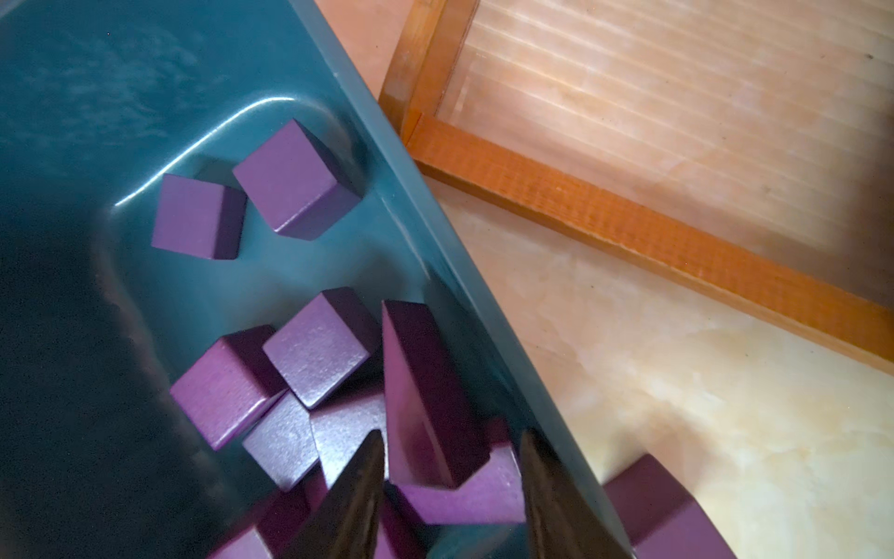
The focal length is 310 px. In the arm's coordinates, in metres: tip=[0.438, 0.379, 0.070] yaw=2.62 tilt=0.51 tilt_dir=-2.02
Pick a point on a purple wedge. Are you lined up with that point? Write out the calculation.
Purple wedge: at (426, 387)
Spot straight below the gripper: (450, 448)
Gap right in the image ≈ -0.008 m
Gap up in the image ≈ 0.015 m
Image right, in the arm's axes = (cos(yaw), sin(yaw)) = (cos(2.62), sin(2.62)) = (-0.867, 0.498)
Image up, in the arm's axes = (-sin(yaw), cos(yaw)) = (-0.498, -0.867)
Move = gap right * image right + gap up * image up = -0.008 * (-0.867, 0.498) + 0.015 * (-0.498, -0.867) = (-0.001, -0.017) m
Target = tip + move = (0.438, 0.379) + (-0.001, -0.017) = (0.437, 0.362) m
Length of the move = sqrt((-0.001)^2 + (-0.017)^2) = 0.017 m
Lined up (within 0.02 m)? 0.017 < 0.02, so yes
